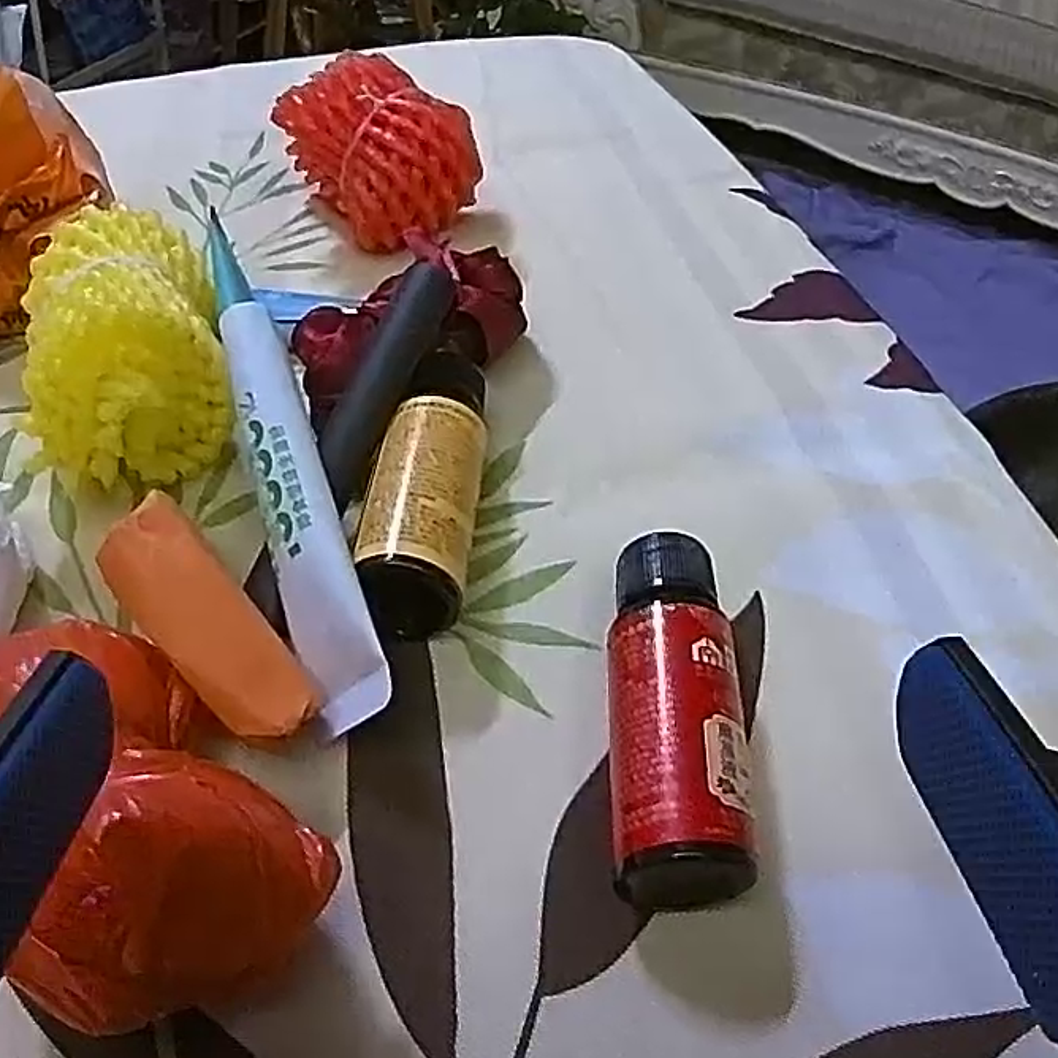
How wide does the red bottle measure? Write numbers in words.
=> two centimetres
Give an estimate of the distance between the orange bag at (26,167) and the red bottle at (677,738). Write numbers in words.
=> twenty-four centimetres
